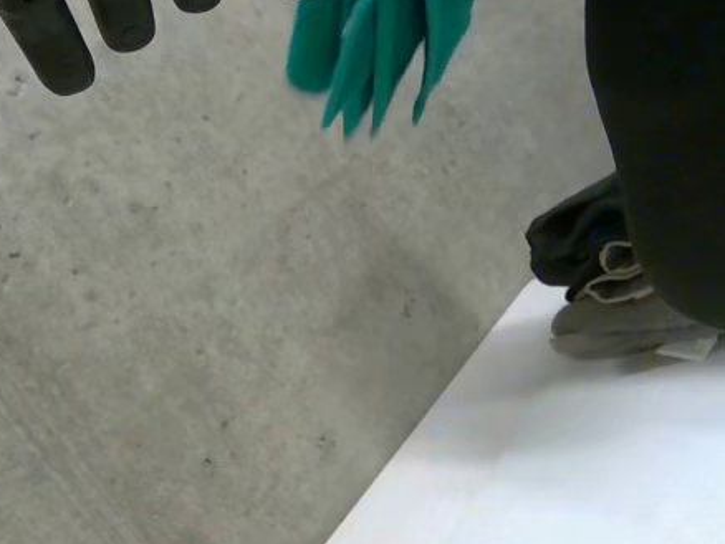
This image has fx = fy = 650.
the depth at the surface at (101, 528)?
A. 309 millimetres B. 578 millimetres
B

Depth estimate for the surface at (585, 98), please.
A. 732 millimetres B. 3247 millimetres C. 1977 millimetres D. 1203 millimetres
D

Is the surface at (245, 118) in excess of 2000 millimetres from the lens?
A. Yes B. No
B

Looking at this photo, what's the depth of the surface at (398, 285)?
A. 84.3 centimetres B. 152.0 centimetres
A

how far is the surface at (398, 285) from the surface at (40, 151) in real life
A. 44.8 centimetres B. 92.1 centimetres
A

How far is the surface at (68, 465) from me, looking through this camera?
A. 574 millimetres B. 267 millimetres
A

